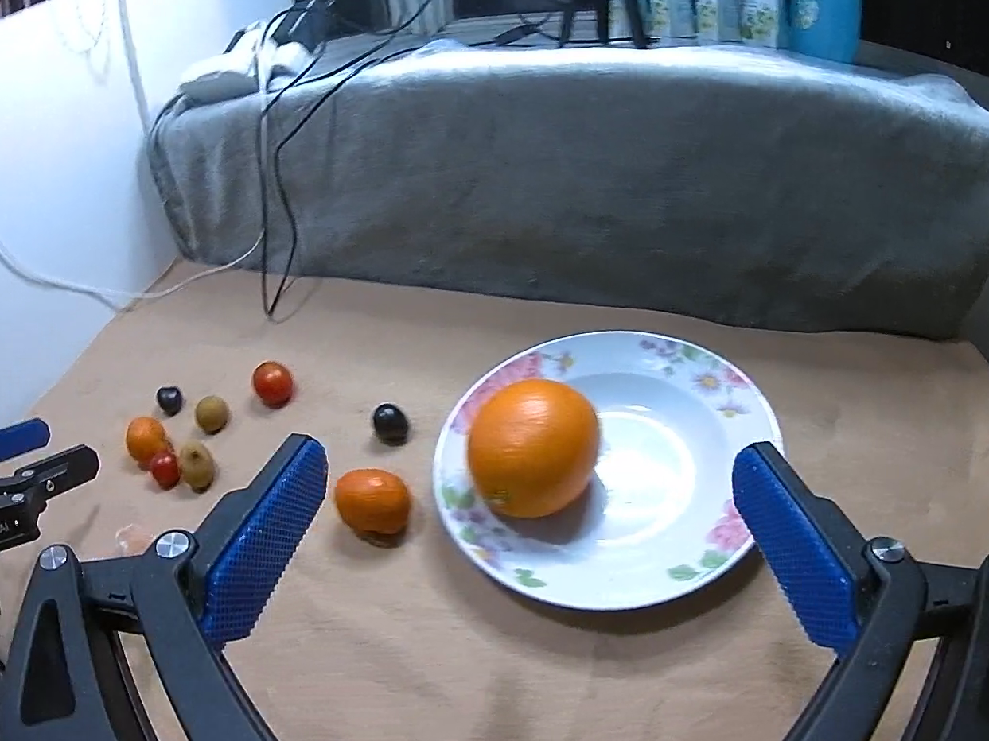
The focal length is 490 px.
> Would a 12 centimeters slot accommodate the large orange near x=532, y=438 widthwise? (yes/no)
yes
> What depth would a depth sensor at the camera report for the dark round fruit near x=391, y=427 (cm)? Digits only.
28.1
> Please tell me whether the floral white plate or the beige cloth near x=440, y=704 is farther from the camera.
floral white plate
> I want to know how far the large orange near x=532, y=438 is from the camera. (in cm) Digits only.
20.9
